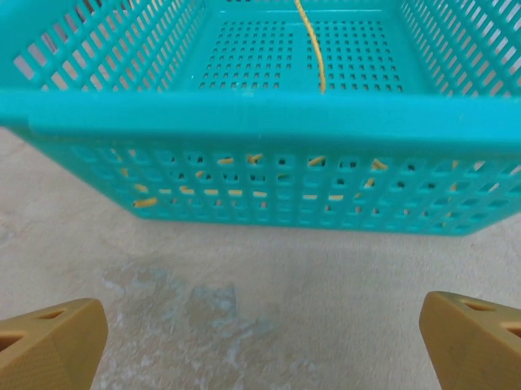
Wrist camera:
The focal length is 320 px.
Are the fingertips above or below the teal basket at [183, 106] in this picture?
Below.
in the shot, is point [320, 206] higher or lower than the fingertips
Higher.
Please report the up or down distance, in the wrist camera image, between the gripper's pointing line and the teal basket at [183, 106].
57 mm up.
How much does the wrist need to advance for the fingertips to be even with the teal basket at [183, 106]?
10 mm.
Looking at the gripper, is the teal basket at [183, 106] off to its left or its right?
Left.
